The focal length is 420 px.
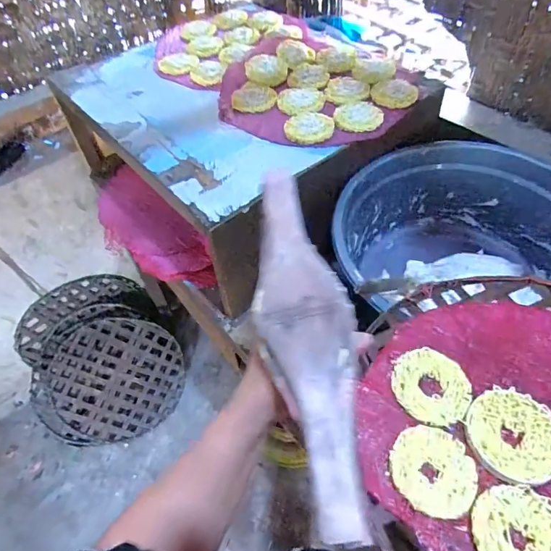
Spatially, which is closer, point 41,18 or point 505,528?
point 505,528

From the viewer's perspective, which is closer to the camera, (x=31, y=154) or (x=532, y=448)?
(x=532, y=448)

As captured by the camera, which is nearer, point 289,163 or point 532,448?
point 532,448

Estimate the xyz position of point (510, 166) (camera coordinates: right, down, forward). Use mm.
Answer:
(414, -192, 741)

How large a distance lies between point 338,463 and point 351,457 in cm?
1.0

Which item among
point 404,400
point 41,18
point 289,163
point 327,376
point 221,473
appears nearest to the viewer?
point 327,376

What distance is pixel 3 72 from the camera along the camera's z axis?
1.011 meters

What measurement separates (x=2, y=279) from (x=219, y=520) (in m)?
1.113

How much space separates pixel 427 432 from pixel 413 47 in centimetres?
103.8

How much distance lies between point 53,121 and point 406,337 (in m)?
1.095

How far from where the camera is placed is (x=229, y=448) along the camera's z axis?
33.4cm

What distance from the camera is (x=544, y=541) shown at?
350 mm

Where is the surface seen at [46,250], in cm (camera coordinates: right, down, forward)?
(-65.2, -7.2, 120.3)

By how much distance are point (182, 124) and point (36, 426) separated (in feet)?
4.000

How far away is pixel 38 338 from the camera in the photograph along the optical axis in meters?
1.354

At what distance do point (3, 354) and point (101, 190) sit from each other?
67.1 centimetres

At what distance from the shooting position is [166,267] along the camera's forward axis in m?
0.831

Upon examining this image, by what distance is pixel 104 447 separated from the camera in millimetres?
1383

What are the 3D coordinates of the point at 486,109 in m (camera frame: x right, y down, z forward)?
(0.476, -0.375, 0.952)

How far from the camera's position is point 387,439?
41.2 centimetres

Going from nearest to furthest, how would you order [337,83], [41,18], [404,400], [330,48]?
[404,400] → [337,83] → [330,48] → [41,18]

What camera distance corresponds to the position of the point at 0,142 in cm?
106.1

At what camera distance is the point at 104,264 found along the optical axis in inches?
52.32
